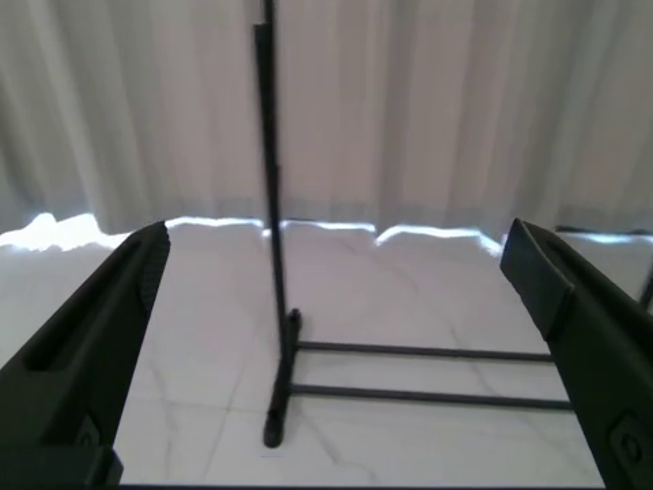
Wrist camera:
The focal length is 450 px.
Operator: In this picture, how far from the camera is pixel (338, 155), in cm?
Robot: about 162.0 cm
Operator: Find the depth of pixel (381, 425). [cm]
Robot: about 91.9 cm
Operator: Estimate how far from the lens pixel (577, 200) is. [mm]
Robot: about 1610 mm
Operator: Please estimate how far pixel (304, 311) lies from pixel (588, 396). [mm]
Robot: about 1105 mm
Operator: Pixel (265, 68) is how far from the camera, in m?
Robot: about 0.625 m
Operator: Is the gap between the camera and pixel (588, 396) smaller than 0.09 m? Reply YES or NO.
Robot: NO
